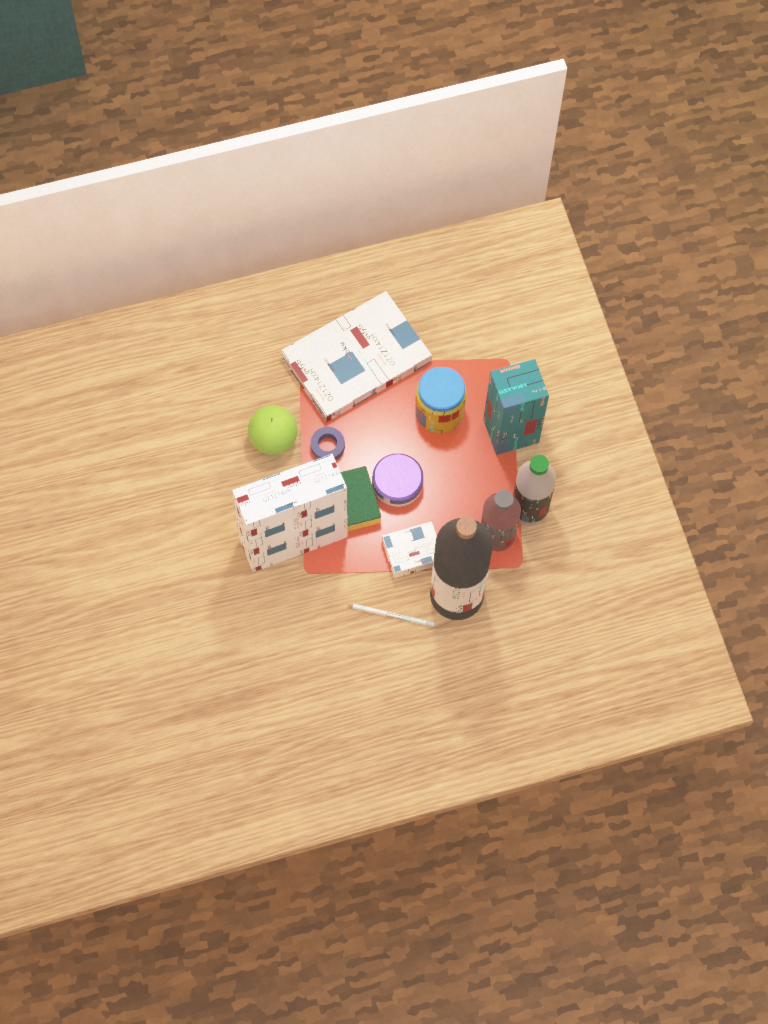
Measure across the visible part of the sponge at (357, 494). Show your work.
Physical size: about 10.0 cm
Endpoints: (351, 470), (365, 526)
Size in pixels = sqrt((365 - 351)^2 + (526 - 470)^2) = 58 px
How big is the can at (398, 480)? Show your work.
Physical size: about 9.0 cm
Endpoints: (398, 453), (398, 506)
Size in pixels = 506 - 453 = 53 px
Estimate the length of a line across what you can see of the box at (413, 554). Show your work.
Physical size: about 7.2 cm
Endpoints: (406, 529), (418, 570)
Size in pixels = sqrt((418 - 406)^2 + (570 - 529)^2) = 43 px
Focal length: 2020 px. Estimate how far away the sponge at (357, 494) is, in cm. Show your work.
Distance from the camera = focal length * physical size / size in pixels = 2020 * 10.0 / 58 = 348.3 cm
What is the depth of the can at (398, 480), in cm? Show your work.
Distance from the camera = focal length * physical size / size in pixels = 2020 * 9.0 / 53 = 343.0 cm
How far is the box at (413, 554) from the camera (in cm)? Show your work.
Distance from the camera = focal length * physical size / size in pixels = 2020 * 7.2 / 43 = 338.2 cm
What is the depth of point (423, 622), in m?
3.266
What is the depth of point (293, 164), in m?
3.371
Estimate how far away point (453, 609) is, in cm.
322.6
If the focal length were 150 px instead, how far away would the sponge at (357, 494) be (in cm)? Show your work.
Distance from the camera = focal length * physical size / size in pixels = 150 * 10.0 / 58 = 25.9 cm
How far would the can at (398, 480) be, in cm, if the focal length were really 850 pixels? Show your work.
Distance from the camera = focal length * physical size / size in pixels = 850 * 9.0 / 53 = 144.3 cm
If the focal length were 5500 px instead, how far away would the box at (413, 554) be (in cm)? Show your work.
Distance from the camera = focal length * physical size / size in pixels = 5500 * 7.2 / 43 = 920.9 cm
